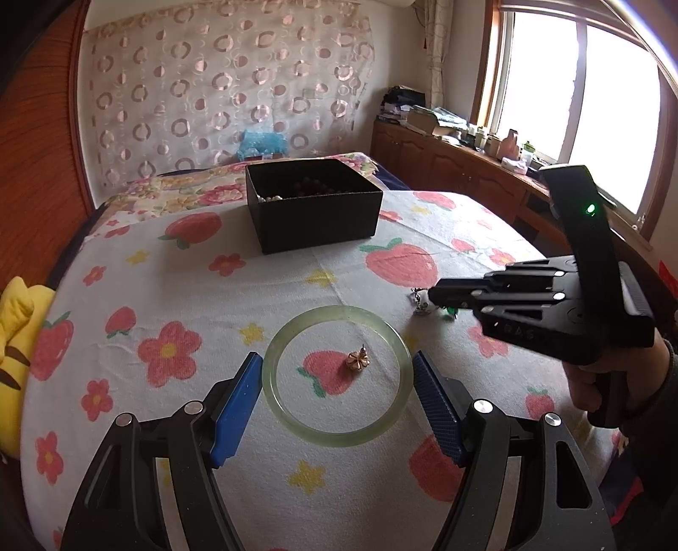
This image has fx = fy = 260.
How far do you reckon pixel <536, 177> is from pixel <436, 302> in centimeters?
158.5

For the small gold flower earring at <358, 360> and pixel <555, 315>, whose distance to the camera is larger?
small gold flower earring at <358, 360>

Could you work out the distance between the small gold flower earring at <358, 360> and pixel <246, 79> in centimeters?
209.9

